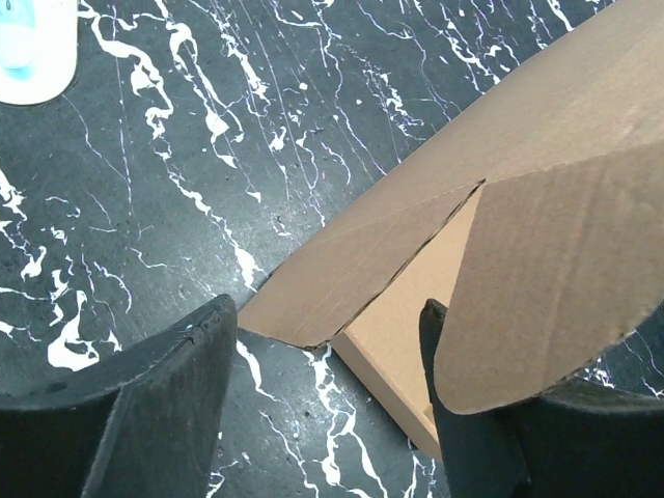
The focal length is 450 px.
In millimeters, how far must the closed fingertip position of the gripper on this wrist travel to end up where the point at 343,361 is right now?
202

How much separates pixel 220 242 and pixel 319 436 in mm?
158

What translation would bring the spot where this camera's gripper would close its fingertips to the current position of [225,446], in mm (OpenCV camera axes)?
(-71, 116, 155)

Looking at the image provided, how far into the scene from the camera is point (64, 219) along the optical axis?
0.298 meters

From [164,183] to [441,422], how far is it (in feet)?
0.883

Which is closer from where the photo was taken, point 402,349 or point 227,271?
point 227,271

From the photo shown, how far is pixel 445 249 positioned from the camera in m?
0.384

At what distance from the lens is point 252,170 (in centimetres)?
34.3

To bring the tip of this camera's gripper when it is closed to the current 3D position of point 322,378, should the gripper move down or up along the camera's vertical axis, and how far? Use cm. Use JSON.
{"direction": "down", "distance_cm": 7.7}

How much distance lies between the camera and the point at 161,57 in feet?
1.104

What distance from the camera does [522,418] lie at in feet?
0.230

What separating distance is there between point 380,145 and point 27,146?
0.259m

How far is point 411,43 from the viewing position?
1.343ft

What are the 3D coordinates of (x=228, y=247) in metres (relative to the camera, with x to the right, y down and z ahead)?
(-0.075, -0.001, 0.328)

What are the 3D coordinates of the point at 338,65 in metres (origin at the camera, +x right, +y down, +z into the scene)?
(0.006, -0.156, 0.382)

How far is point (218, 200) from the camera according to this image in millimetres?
332

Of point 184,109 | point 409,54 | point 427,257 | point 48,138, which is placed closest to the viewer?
point 48,138

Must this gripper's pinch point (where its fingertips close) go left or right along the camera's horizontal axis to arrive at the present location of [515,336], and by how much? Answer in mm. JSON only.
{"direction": "right", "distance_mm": 34}

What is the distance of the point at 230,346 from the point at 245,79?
27.0 cm

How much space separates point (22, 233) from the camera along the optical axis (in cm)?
28.8

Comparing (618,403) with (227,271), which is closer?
(618,403)

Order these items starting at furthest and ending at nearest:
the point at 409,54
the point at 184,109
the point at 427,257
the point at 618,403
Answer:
1. the point at 409,54
2. the point at 427,257
3. the point at 184,109
4. the point at 618,403

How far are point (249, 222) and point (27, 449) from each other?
0.290 m

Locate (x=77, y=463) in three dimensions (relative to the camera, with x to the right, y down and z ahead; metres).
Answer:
(-0.034, 0.028, 0.059)

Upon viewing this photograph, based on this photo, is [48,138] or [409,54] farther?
[409,54]

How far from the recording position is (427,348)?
0.138 metres

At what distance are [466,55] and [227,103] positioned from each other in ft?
0.770
